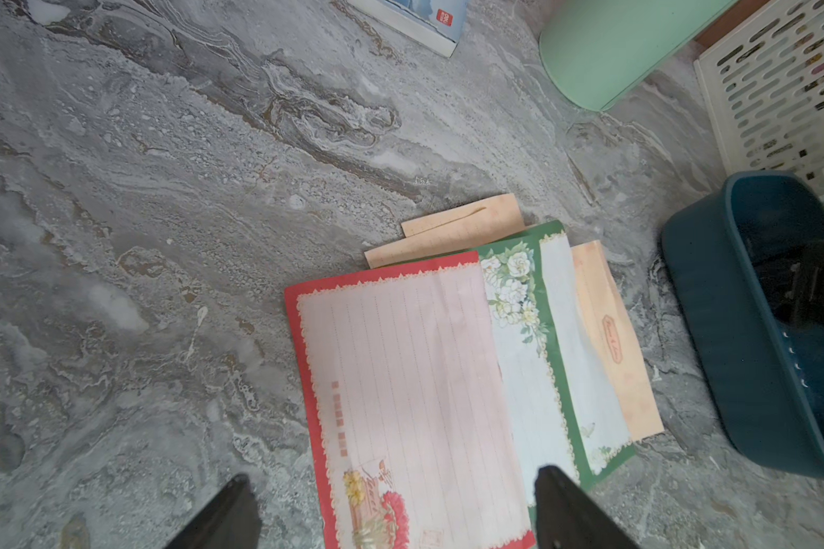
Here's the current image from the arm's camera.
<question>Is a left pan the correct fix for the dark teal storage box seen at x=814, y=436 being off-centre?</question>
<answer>no</answer>
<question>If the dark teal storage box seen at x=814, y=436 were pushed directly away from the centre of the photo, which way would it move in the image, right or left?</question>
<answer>right</answer>
